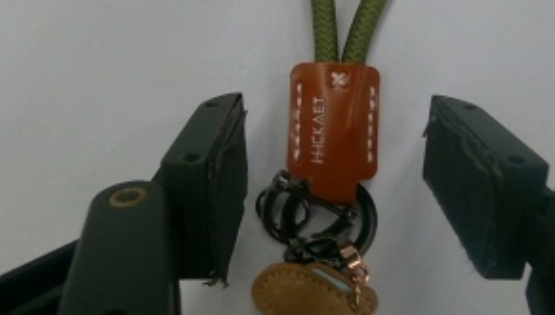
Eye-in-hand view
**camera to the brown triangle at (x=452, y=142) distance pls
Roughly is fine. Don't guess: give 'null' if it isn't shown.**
null

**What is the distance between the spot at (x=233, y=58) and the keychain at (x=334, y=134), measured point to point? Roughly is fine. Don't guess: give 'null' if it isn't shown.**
approx. 40 mm

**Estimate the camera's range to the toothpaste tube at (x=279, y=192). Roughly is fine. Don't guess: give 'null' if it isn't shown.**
null

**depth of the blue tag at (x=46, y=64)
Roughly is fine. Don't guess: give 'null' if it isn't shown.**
null

